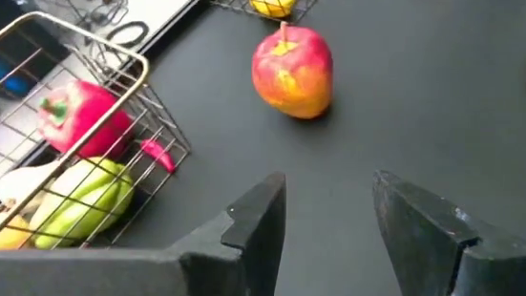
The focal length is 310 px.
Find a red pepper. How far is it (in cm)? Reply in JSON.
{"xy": [77, 103], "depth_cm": 30.3}
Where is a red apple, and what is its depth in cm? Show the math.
Pixel: (291, 58)
Endpoints: (290, 114), (293, 26)
Size in the image = sqrt((293 - 290)^2 + (114 - 26)^2) = 88 px
Actual size ≈ 8.1 cm
Depth = focal length * actual size / size in the image = 310 * 8.1 / 88 = 28.5 cm
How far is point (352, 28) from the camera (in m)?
0.389
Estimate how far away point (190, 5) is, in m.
0.465
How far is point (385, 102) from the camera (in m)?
0.319
